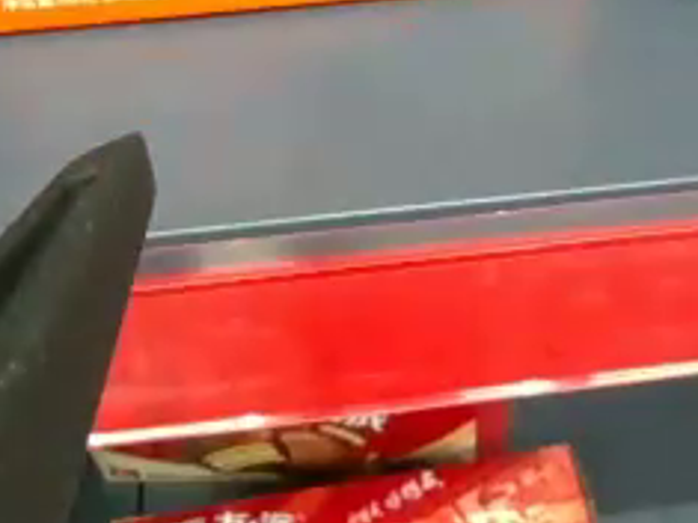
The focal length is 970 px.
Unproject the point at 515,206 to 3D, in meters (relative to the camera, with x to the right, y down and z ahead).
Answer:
(0.039, -0.013, 0.223)

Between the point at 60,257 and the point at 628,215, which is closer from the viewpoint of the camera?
the point at 60,257

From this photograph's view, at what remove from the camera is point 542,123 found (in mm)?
240

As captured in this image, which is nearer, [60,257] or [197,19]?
[60,257]

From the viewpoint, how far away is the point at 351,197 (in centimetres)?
22.8

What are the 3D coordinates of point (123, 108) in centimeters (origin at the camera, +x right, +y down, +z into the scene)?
(-5.7, -3.9, 25.4)

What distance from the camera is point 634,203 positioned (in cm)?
22.2

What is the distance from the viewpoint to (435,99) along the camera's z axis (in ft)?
0.813

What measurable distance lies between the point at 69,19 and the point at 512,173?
130 mm

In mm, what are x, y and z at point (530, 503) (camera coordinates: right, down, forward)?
(93, 123, 495)

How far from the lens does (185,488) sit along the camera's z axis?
0.616m

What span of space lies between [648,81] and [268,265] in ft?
0.362

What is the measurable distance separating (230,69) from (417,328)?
8.6cm

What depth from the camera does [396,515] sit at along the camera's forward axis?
49.5cm

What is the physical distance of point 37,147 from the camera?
24.8cm

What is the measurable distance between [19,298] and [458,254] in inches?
5.48

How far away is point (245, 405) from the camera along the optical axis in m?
0.241

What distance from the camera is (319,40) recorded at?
0.266 m

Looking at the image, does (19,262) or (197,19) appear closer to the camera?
(19,262)

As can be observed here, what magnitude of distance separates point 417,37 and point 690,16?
7.9cm

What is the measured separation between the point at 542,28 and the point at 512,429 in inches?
15.59
